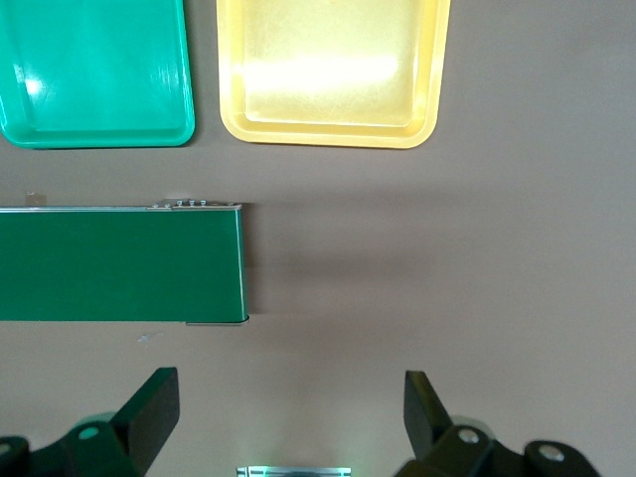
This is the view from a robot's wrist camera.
**Question:** Less than 0.3m between the lens and the spot at [427, 183]? Write 1 for yes and 0 for no.
**Answer:** 0

**Question:** Which is closer: the spot at [214, 395], the spot at [495, 79]?
**Answer:** spot at [495, 79]

**Question:** Can you tell me whether the spot at [52, 432] or the spot at [309, 222] is closer to the camera?
**Answer:** spot at [309, 222]

